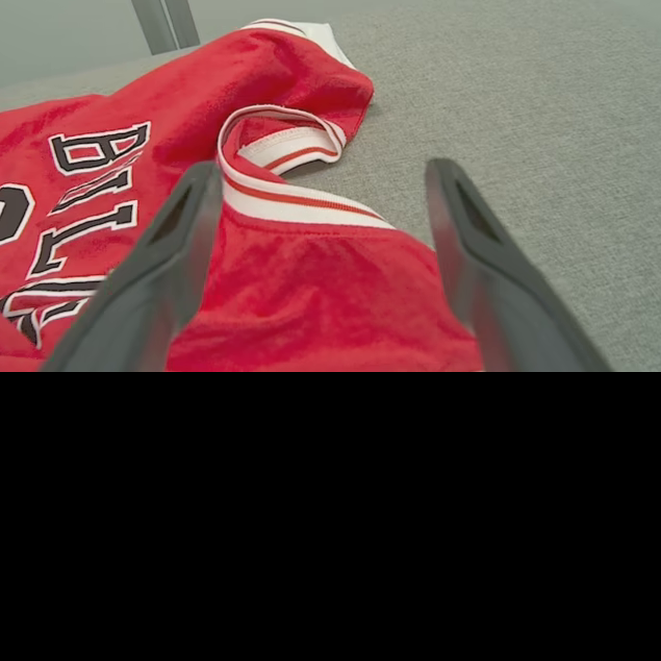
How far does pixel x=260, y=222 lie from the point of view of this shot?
8 in

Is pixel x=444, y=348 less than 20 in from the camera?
yes

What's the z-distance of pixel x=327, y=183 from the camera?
11 in

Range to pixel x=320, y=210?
8 in

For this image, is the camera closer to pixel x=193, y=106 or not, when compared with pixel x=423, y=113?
yes

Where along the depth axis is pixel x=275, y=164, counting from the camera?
11 in

